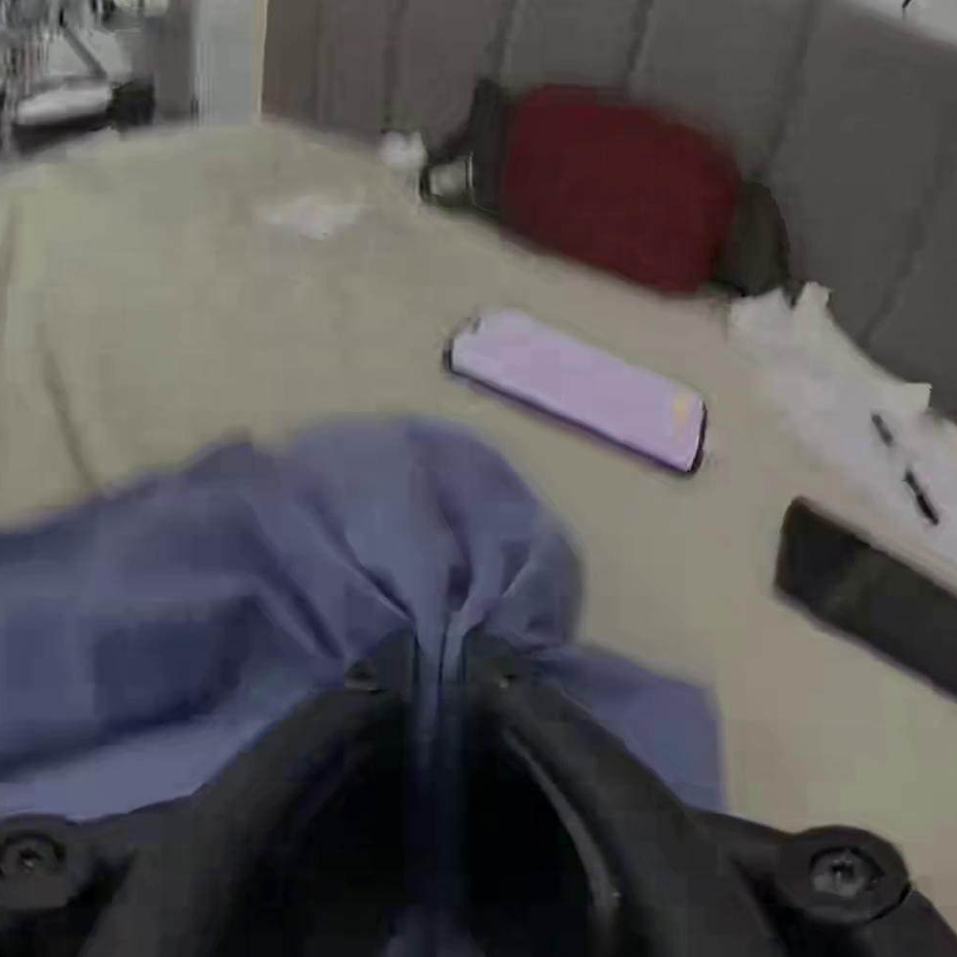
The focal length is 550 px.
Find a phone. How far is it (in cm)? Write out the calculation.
Location: (579, 384)
Opposite edges: (456, 330), (705, 441)
Size in pixels = sqrt((705 - 456)^2 + (441 - 330)^2) = 273 px
True size: about 15.7 cm
Depth = focal length * true size / size in pixels = 550 * 15.7 / 273 = 31.6 cm
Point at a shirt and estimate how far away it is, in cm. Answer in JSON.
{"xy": [114, 613], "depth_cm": 13.1}
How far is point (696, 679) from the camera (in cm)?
17.5
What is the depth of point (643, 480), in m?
0.26
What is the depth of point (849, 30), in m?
0.32
